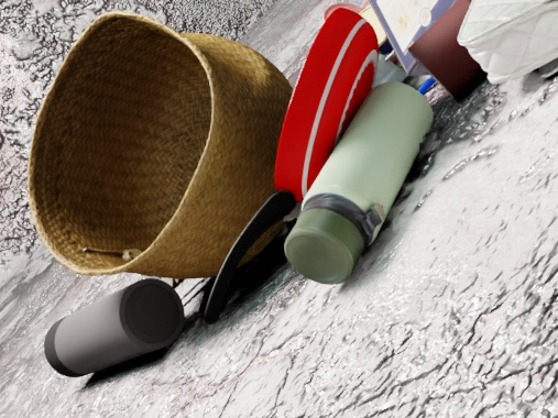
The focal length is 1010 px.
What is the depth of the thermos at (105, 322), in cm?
125.0
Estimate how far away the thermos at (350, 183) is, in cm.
96.6
